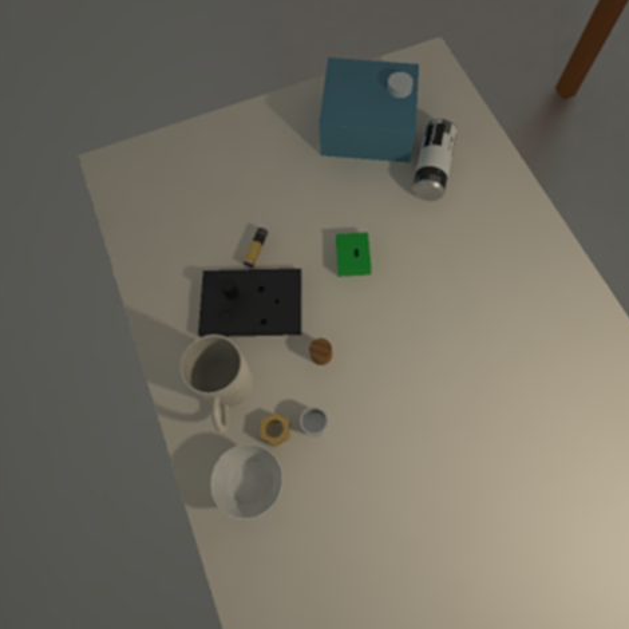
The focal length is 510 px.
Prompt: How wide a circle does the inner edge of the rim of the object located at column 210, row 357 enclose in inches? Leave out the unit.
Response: 2.9

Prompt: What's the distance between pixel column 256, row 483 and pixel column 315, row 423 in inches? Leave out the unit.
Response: 4.4

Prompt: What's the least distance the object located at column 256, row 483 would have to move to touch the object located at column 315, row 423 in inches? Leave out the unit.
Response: 2.0

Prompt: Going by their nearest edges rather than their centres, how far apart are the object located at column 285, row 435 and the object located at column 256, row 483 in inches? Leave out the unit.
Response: 0.7

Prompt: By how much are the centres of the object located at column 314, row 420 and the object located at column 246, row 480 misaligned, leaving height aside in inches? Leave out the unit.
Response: 4.5

